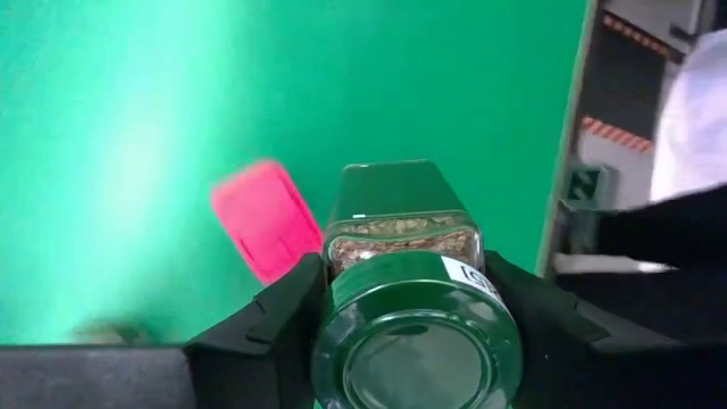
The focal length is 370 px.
Checking: how far is the pink-red tin at (267,222) from the green-topped spice jar at (400,241) (metres)?
about 0.146 m

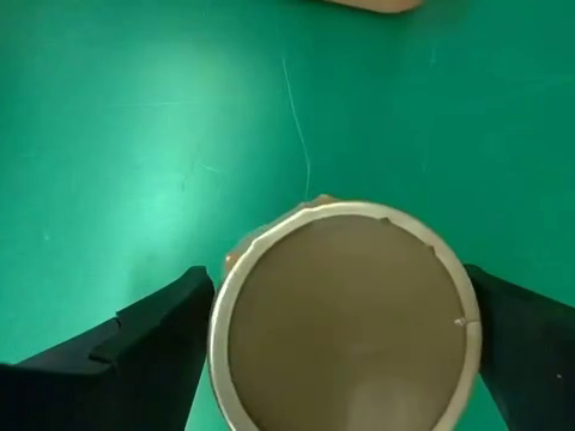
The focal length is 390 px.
Checking: how far is the tan-topped jar at (345,316) from the surface at (328,371) (metres)?
about 0.013 m

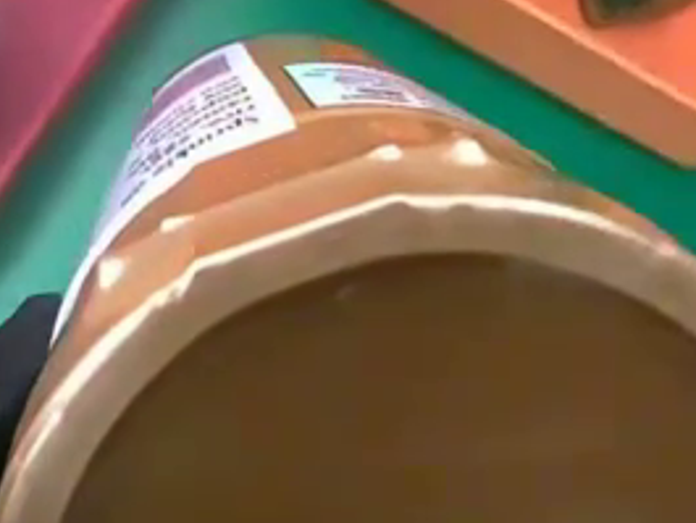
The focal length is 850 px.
Checking: how far is the surface at (492,24) from the surface at (295,377) (metres)?
about 0.244 m

